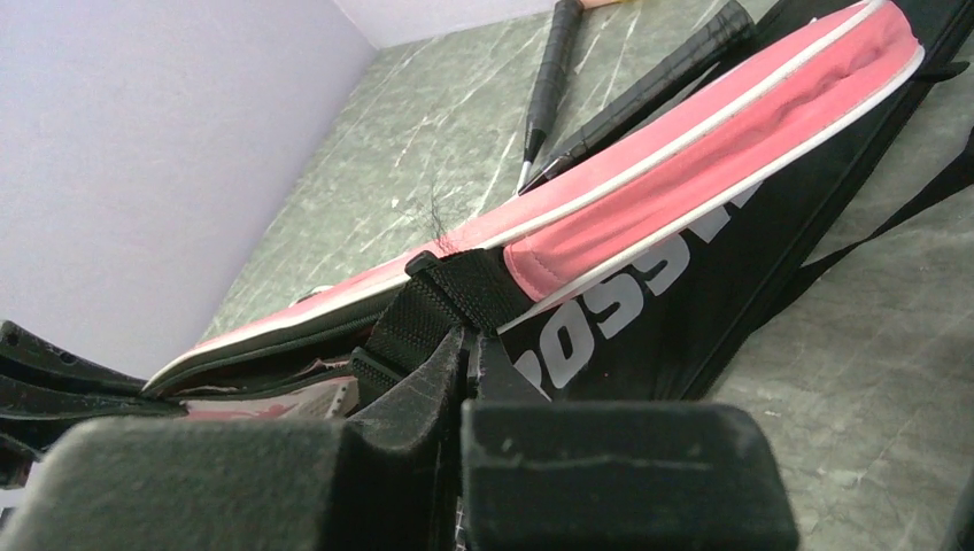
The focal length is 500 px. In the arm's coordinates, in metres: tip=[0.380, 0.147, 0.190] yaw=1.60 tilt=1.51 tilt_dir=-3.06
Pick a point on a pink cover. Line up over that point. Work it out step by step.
Pink cover: at (573, 224)
Spot straight below the gripper: (685, 463)
Offset right in the picture: about 0.037 m (as if seen from straight overhead; perspective puts the point's pixel left of the landing spot)
Offset up in the picture: about 0.023 m
Picture right, in the arm's axes = (cos(yaw), sin(yaw)) = (cos(1.60), sin(1.60)) = (-0.029, 1.000)
Picture up, in the arm's axes = (-sin(yaw), cos(yaw)) = (-1.000, -0.029)
Move = offset right * picture right + offset up * picture up = 0.037 * (-0.029, 1.000) + 0.023 * (-1.000, -0.029) = (-0.024, 0.036) m
New position = tip + move = (0.380, 0.147) + (-0.024, 0.036) = (0.356, 0.183) m
Length of the move = sqrt((-0.024)^2 + 0.036^2) = 0.043 m
Already lined up (within 0.02 m)? 0.043 >= 0.02, so no
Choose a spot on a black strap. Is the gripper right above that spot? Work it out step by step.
Black strap: at (932, 194)
Spot straight below the gripper: (685, 463)
Offset right in the picture: about 0.151 m
Offset up in the picture: about 0.104 m
Picture right, in the arm's axes = (cos(yaw), sin(yaw)) = (cos(1.60), sin(1.60)) = (-0.029, 1.000)
Picture up, in the arm's axes = (-sin(yaw), cos(yaw)) = (-1.000, -0.029)
Move = offset right * picture right + offset up * picture up = 0.151 * (-0.029, 1.000) + 0.104 * (-1.000, -0.029) = (-0.108, 0.148) m
New position = tip + move = (0.380, 0.147) + (-0.108, 0.148) = (0.272, 0.295) m
Length of the move = sqrt((-0.108)^2 + 0.148^2) = 0.183 m
Lined up (within 0.02 m)? 0.183 >= 0.02, so no
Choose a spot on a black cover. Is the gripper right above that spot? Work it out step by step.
Black cover: at (640, 341)
Spot straight below the gripper: (685, 463)
Offset right in the picture: about -0.010 m
Offset up in the picture: about 0.072 m
Picture right, in the arm's axes = (cos(yaw), sin(yaw)) = (cos(1.60), sin(1.60)) = (-0.029, 1.000)
Picture up, in the arm's axes = (-sin(yaw), cos(yaw)) = (-1.000, -0.029)
Move = offset right * picture right + offset up * picture up = -0.010 * (-0.029, 1.000) + 0.072 * (-1.000, -0.029) = (-0.072, -0.012) m
New position = tip + move = (0.380, 0.147) + (-0.072, -0.012) = (0.308, 0.135) m
Length of the move = sqrt((-0.072)^2 + (-0.012)^2) = 0.073 m
Lined up (within 0.02 m)? 0.073 >= 0.02, so no
